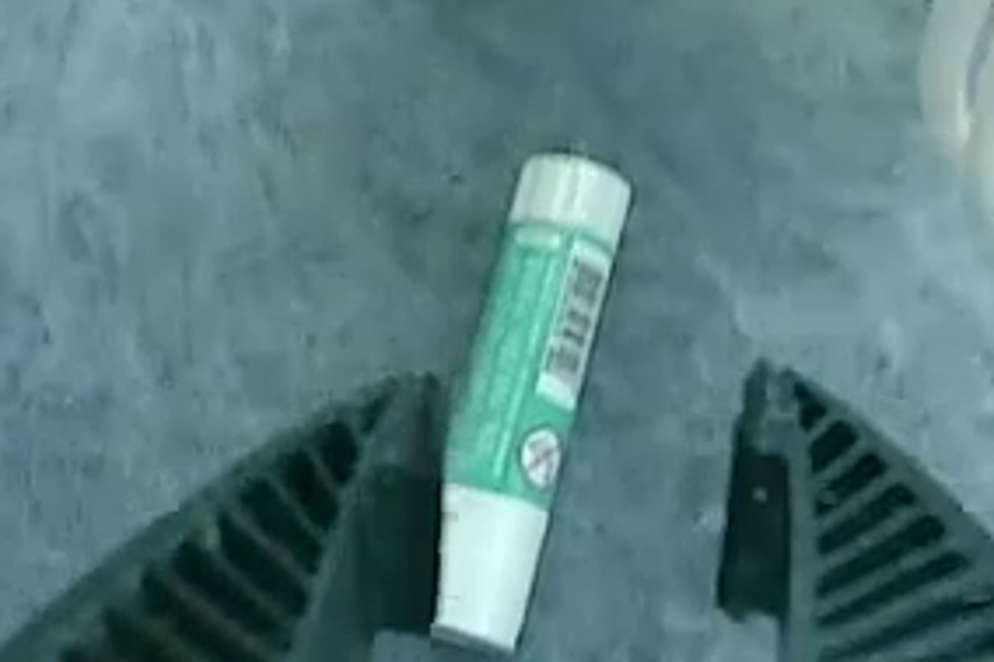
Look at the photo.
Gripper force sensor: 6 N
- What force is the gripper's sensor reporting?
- 6 N
- Before the grasp: does the glue stick @ [533, 394] fit within a 3 centimeters grip aperture? Reply YES or NO.
- YES
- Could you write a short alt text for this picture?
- A small labelled tube lies on a mottled surface between the two ribbed fingers of a robot gripper.
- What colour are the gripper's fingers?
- The gripper's fingers are a dark, blackish colour.
- Say the depth of the glue stick @ [533, 394]. [centimetres] Answer in a sentence.
- From where the picture was taken, the glue stick @ [533, 394] is about 25.4 centimeters away.
- Please, the length of the glue stick @ [533, 394] in centimetres? Answer in a sentence.
- The span of the glue stick @ [533, 394] along its longest direction is 8.3 centimeters.
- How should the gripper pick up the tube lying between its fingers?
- Line the fingers up with either side of the tube's middle and close them gently so it doesn't get squashed or roll away.
